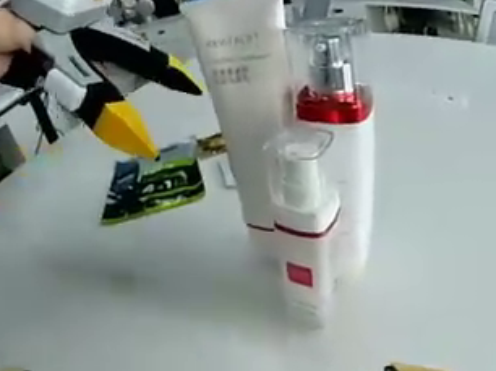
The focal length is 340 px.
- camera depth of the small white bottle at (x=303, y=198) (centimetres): 14.4
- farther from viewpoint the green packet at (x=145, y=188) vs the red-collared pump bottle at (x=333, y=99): green packet
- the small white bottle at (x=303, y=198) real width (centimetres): 3.0
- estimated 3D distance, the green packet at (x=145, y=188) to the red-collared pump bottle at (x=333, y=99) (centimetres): 27.4
